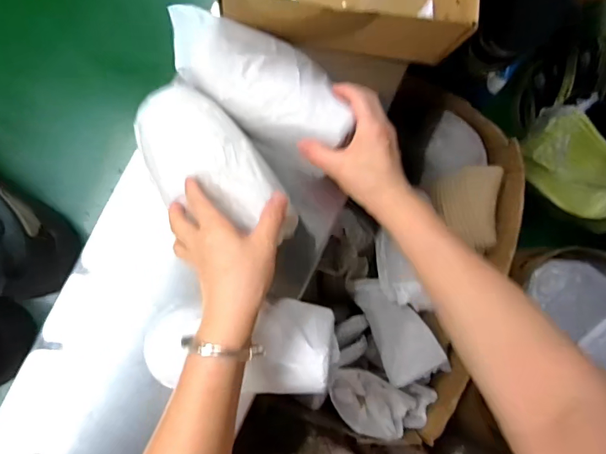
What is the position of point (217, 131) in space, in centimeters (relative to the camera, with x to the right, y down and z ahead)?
(-8.5, -9.4, 43.3)

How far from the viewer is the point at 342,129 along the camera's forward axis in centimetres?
43.0

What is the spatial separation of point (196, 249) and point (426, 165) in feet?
1.926

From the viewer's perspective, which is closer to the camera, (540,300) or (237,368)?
(237,368)

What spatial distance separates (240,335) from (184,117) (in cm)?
23.1

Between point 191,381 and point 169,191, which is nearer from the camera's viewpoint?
point 191,381

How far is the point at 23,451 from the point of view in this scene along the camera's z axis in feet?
1.507

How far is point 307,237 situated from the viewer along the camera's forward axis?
0.521m

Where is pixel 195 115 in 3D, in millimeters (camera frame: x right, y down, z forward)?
(-108, -112, 439)

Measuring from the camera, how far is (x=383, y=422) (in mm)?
762

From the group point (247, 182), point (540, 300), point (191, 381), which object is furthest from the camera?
point (540, 300)

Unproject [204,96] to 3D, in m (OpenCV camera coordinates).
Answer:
(-0.103, -0.136, 0.456)

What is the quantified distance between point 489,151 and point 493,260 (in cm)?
21.2

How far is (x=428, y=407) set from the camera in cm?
80.1

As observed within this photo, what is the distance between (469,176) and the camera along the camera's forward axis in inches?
29.90

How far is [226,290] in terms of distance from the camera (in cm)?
34.5

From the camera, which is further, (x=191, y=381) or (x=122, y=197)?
(x=122, y=197)

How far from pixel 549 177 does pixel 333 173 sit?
96.5cm

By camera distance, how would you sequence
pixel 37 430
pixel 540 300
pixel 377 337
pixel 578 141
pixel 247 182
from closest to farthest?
pixel 247 182, pixel 37 430, pixel 377 337, pixel 540 300, pixel 578 141

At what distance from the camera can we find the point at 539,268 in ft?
2.787

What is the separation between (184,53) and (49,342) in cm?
34.0

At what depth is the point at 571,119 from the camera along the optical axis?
3.583ft

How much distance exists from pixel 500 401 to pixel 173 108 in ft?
1.290
